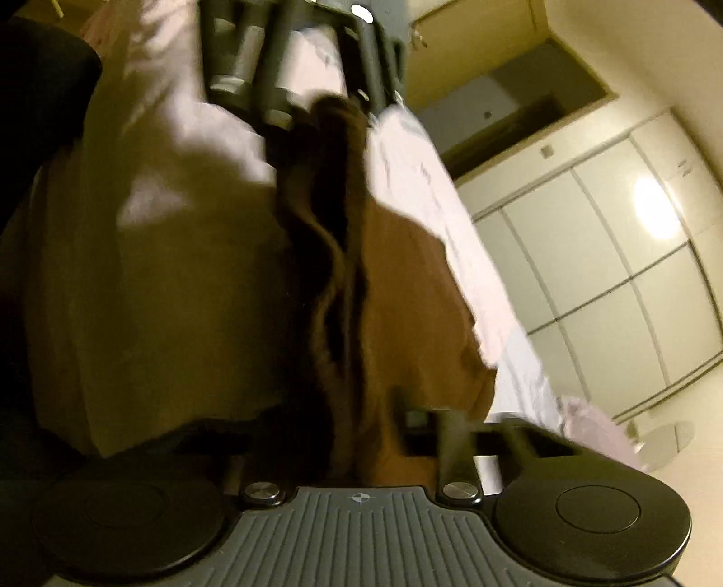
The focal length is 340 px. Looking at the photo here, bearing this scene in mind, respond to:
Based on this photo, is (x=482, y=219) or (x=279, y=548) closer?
(x=279, y=548)

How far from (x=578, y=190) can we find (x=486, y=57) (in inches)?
50.52

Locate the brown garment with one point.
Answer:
(407, 289)

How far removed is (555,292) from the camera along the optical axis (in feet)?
6.677

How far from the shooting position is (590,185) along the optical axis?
1.866 metres

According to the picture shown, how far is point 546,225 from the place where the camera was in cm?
204.8

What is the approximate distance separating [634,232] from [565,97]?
65.51 inches

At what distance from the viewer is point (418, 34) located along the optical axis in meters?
1.621

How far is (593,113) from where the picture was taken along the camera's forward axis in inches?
69.00

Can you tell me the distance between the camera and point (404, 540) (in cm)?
4.4

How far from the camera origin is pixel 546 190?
6.651ft

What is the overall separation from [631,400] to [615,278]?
2.863 feet

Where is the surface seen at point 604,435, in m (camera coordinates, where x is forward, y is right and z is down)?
(0.779, 0.733, 0.375)

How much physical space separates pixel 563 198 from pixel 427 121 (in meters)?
1.897

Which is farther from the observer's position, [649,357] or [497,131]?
[497,131]

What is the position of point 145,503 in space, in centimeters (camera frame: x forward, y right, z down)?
(4.3, -4.0, 3.5)

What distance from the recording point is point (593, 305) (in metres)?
1.907
